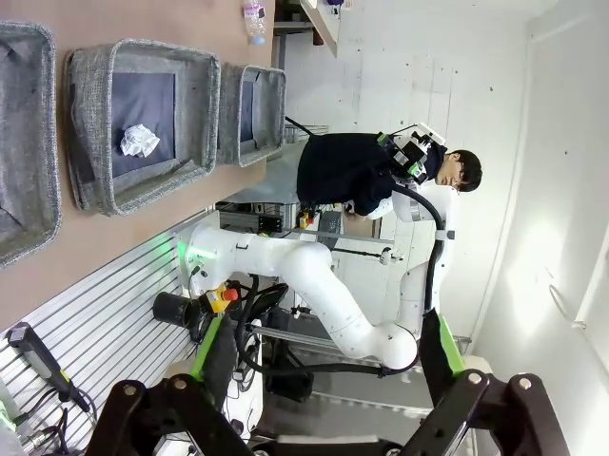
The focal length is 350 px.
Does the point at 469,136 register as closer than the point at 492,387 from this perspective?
No

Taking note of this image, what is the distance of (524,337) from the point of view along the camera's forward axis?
2564 millimetres

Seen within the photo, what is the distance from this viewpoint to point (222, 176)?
31.68 inches

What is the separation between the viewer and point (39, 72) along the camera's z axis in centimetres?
24.0

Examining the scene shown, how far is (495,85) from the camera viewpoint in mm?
2960

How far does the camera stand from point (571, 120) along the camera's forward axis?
2.075 meters

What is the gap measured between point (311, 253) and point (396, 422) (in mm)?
2844

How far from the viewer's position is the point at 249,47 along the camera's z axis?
2.647 feet

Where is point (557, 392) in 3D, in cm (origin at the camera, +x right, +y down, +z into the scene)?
(177.1, 114.1, 181.0)

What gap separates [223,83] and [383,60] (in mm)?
2984

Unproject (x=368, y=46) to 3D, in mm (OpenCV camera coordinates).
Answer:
(598, -1872, 3070)

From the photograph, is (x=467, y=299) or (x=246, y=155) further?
(x=467, y=299)

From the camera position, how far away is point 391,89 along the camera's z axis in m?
3.195

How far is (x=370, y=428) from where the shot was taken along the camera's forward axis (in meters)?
2.883

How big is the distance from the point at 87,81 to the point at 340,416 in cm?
340.9

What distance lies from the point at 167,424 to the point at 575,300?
8.626 ft

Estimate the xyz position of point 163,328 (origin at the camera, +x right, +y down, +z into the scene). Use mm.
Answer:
(-400, 262, 867)

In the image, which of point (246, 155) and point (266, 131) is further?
point (266, 131)

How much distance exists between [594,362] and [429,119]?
8.776 ft

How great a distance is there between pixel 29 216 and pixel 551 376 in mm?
2902

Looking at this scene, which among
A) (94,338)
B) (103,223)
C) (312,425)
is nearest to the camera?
(103,223)

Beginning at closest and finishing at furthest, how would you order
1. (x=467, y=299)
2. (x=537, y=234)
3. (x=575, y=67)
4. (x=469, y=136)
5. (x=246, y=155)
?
(x=246, y=155) → (x=575, y=67) → (x=537, y=234) → (x=469, y=136) → (x=467, y=299)

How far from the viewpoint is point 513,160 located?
3.187m
